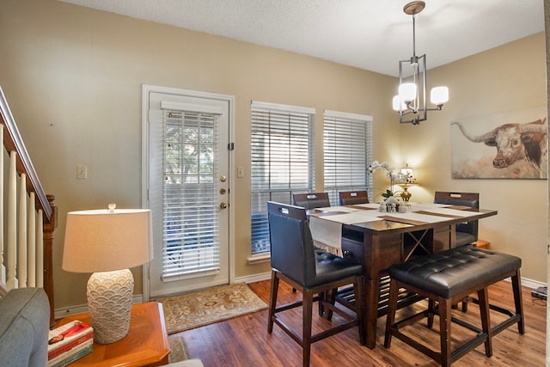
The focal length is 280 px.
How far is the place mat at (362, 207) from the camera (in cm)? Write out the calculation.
Opposite edges: (345, 206), (377, 206)
Physical size ~ 31.9 cm
Size in pixels = 377 - 345 = 32 px
Depth = focal length * physical size / size in pixels = 280 * 31.9 / 32 = 279.1 cm
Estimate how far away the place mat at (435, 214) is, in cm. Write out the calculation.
Opposite edges: (415, 211), (459, 217)
Physical size ~ 36.4 cm
Size in pixels = sqrt((459 - 415)**2 + (217 - 211)**2) = 44 px
Depth = focal length * physical size / size in pixels = 280 * 36.4 / 44 = 231.6 cm
